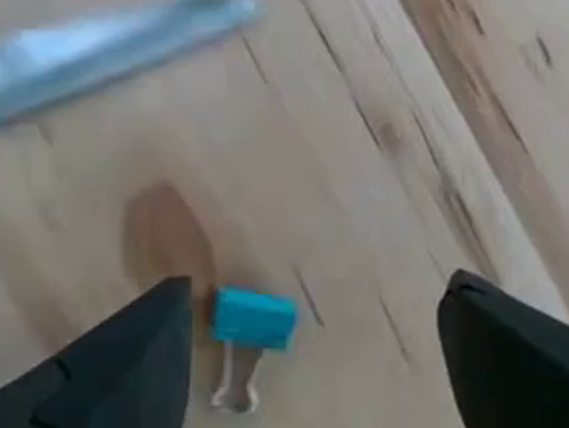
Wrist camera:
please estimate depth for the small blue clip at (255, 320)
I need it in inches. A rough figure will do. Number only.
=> 5
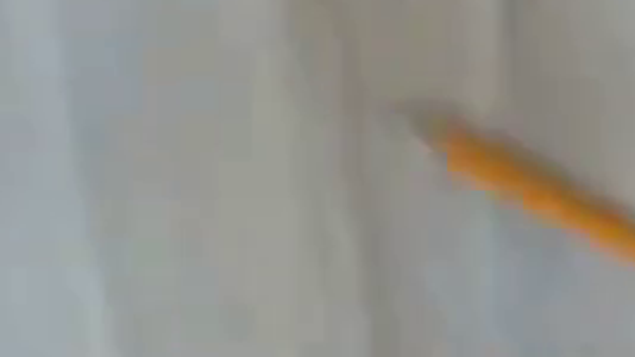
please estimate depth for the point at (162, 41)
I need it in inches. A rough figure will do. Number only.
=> 7
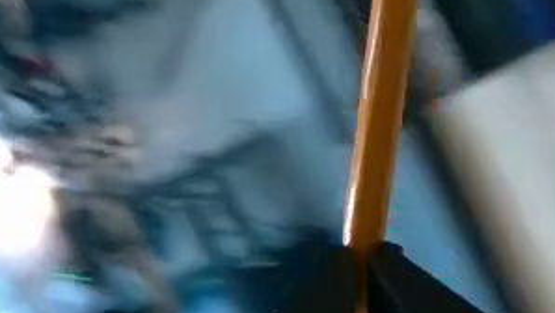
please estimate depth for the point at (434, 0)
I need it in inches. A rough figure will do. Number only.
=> 14
